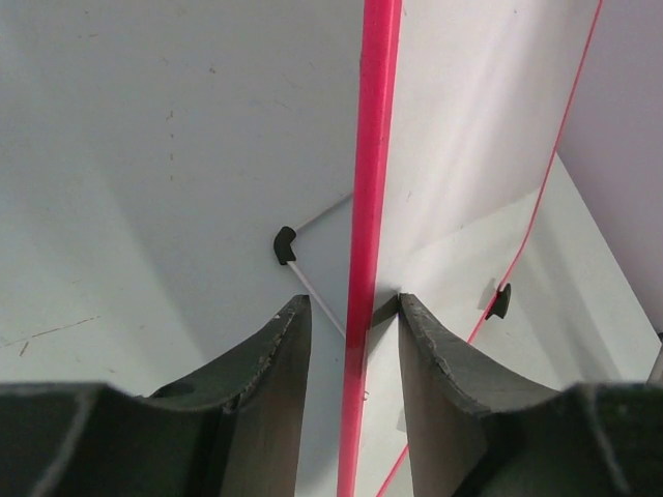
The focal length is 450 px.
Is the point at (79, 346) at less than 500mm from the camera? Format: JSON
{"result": true}
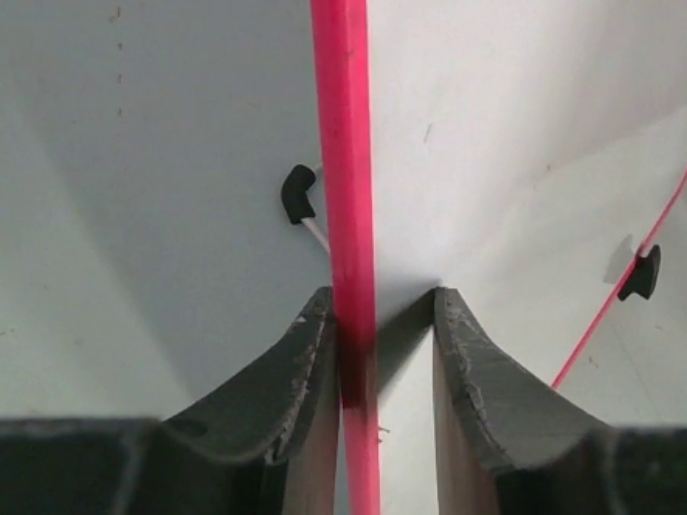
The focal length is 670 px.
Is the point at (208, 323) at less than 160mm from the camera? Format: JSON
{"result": false}
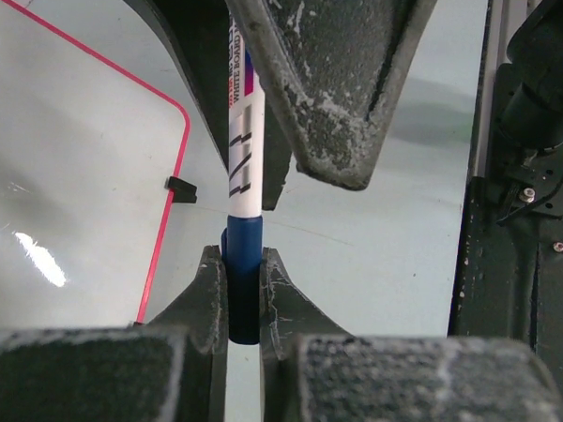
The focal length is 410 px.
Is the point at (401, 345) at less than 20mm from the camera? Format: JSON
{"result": false}
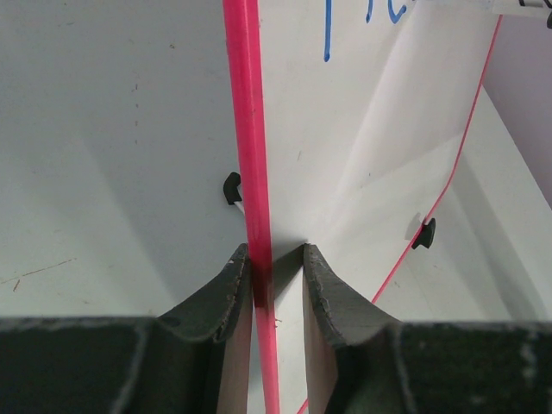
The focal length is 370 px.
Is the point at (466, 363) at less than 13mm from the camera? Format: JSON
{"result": false}
